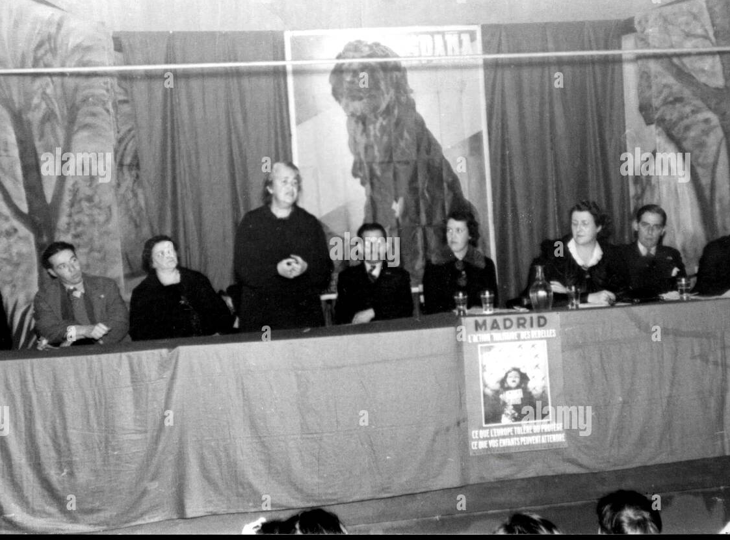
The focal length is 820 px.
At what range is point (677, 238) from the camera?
4.81m

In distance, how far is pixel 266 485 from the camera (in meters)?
2.88

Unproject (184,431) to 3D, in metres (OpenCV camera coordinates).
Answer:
(-0.63, 0.57, 2.85)

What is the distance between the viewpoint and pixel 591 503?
311 centimetres

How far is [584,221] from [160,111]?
7.39 feet

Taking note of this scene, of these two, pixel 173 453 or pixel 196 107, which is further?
pixel 196 107

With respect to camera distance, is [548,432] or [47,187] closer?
[548,432]

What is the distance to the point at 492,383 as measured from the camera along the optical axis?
9.79 ft

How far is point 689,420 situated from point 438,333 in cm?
104

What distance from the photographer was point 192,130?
4365 millimetres

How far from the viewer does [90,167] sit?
4311mm

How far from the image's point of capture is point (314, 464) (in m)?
2.90

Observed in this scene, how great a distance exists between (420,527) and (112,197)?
244cm

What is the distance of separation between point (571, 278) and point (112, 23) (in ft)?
8.82

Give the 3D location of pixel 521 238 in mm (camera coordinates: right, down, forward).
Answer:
(913, -186, 4780)

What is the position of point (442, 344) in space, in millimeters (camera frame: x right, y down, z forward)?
(284, 273, 2997)

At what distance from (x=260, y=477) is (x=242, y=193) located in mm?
1957

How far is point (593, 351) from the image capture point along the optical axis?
307 cm

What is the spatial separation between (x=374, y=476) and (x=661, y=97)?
3.06 metres

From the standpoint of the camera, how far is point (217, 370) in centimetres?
288
